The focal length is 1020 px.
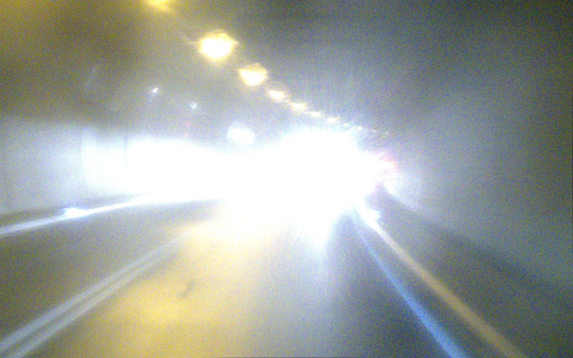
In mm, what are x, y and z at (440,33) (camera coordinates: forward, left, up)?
(20860, -3175, 2873)

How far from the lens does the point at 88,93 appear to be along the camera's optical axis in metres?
32.6

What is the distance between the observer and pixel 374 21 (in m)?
25.9

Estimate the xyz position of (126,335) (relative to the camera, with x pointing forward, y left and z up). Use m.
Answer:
(8.94, 1.38, -1.39)

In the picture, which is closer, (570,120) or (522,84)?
(570,120)

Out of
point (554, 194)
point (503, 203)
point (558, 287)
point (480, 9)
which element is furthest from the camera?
point (480, 9)

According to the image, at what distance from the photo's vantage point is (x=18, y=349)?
8.22 metres

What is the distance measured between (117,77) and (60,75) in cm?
645

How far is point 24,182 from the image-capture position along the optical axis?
26.1 m

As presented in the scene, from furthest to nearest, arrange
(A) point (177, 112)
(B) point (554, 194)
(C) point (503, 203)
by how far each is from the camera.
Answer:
(A) point (177, 112)
(C) point (503, 203)
(B) point (554, 194)

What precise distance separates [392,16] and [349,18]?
1206 millimetres

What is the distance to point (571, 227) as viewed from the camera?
1113 centimetres

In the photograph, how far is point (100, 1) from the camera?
877 inches

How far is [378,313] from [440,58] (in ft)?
40.5

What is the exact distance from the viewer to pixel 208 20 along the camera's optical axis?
79.5 ft

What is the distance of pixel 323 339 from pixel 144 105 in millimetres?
32674

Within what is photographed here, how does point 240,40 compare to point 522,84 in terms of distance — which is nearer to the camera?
point 522,84

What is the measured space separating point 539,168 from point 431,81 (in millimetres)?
11650

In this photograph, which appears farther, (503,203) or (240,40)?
(240,40)

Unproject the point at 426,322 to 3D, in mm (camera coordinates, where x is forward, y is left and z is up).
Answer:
(9820, -1366, -1399)

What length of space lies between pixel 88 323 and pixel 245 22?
1721 cm

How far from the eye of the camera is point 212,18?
2459 centimetres

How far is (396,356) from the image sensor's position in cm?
811
